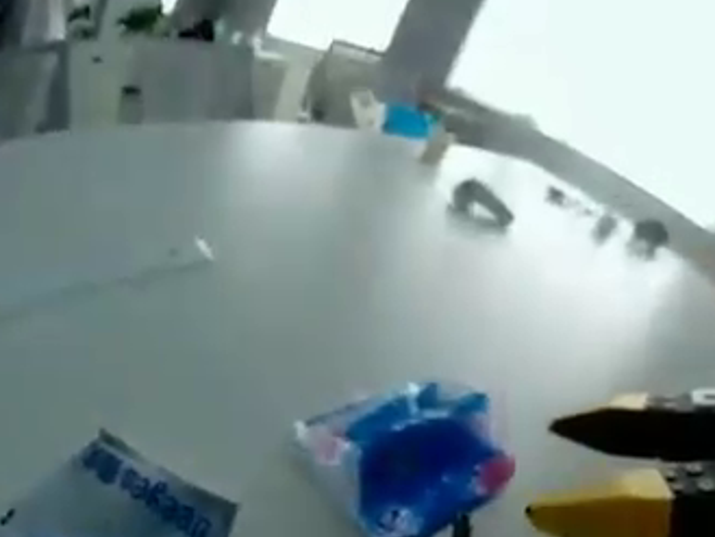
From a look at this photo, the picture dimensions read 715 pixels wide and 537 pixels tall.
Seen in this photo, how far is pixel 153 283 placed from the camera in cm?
40.2

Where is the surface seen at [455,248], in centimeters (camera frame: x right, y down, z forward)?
(14.1, -3.0, 66.5)

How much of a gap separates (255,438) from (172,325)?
0.438ft

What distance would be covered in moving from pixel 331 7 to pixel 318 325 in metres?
3.662

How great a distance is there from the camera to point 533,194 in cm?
123.6

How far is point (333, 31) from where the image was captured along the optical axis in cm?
333.6

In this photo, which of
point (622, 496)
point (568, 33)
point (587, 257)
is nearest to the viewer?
point (622, 496)

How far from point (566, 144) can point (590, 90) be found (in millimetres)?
332

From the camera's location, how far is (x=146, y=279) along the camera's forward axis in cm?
40.6

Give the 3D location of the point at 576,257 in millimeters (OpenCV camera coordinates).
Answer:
(428, -36, 845)

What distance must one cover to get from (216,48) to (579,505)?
1.625m

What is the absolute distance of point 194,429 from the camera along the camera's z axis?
0.903ft

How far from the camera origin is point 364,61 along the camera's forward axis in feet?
5.877

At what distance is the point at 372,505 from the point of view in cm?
24.3

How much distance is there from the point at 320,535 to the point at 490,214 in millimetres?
767

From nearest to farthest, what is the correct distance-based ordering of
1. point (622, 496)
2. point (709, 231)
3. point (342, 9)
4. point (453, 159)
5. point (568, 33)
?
1. point (622, 496)
2. point (453, 159)
3. point (709, 231)
4. point (568, 33)
5. point (342, 9)

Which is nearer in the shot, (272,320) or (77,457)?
(77,457)

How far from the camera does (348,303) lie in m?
0.457

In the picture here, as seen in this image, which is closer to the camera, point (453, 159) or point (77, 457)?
point (77, 457)

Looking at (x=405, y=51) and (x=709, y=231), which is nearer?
(x=709, y=231)

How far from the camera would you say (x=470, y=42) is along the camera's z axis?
8.264ft

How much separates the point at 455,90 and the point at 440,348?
8.305ft

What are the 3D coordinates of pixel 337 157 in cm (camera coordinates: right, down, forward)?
(-4.5, -22.6, 92.4)
